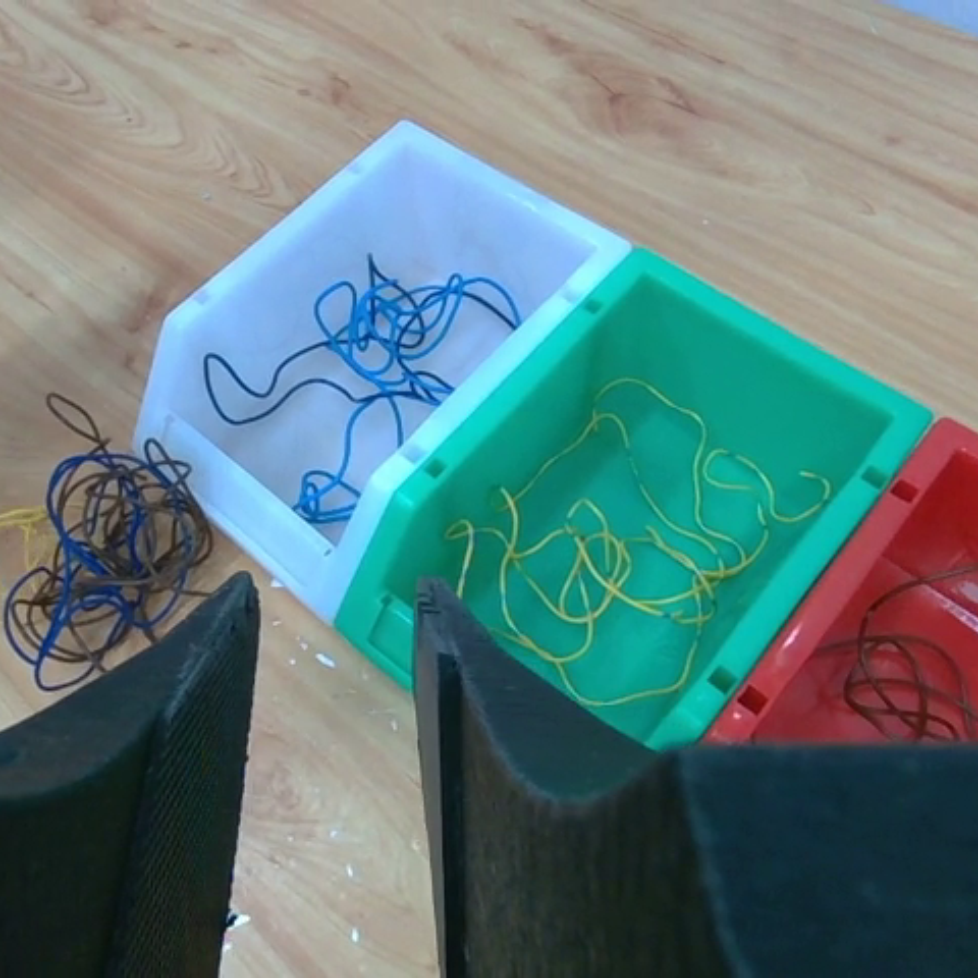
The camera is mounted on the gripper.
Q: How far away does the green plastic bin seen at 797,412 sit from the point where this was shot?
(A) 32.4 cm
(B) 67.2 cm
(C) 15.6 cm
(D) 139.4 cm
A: (A) 32.4 cm
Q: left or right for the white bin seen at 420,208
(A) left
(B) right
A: (B) right
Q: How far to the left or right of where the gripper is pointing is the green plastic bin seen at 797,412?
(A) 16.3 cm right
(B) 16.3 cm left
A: (A) 16.3 cm right
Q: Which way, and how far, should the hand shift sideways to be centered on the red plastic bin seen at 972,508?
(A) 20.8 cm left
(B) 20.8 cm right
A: (B) 20.8 cm right
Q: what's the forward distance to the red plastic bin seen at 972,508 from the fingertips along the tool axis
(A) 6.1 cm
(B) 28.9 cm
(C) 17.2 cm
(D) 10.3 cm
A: (D) 10.3 cm
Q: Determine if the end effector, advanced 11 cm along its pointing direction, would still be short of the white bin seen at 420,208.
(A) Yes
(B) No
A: (A) Yes
